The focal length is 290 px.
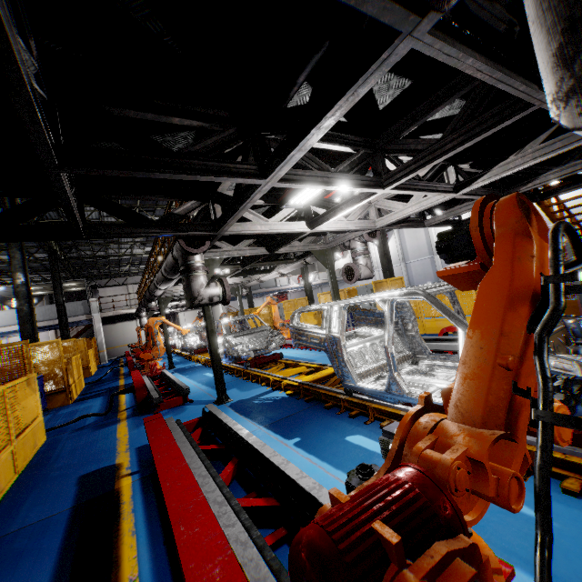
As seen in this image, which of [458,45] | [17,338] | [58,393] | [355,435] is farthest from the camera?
[17,338]

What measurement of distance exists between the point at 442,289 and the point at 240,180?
107 inches

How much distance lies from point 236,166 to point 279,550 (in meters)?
3.61

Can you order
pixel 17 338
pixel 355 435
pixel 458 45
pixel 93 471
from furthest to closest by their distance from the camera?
pixel 17 338 → pixel 93 471 → pixel 355 435 → pixel 458 45

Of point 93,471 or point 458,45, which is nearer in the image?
point 458,45

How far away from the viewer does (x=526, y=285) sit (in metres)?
1.22

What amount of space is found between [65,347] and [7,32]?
15.3 meters

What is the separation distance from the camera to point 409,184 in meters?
4.85

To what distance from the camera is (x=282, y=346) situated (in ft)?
46.0

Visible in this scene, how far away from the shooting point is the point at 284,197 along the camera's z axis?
5484mm

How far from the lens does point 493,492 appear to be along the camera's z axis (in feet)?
3.48

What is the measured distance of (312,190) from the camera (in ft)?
17.0

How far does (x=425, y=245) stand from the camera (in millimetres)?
29641

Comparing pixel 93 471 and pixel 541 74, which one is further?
pixel 93 471

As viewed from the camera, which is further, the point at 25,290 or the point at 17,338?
the point at 17,338

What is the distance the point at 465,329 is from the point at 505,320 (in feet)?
6.34

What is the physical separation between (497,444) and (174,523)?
81.8 inches

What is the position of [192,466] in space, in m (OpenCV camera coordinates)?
(-1.09, 1.94, 3.22)

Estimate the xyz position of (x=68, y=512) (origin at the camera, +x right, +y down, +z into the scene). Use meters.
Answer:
(-2.65, 2.64, 3.46)

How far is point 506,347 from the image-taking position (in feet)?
3.96

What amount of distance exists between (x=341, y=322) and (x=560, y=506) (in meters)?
2.85

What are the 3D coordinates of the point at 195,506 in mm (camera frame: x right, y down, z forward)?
(-704, 1586, 2137)

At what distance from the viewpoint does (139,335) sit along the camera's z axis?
916 inches
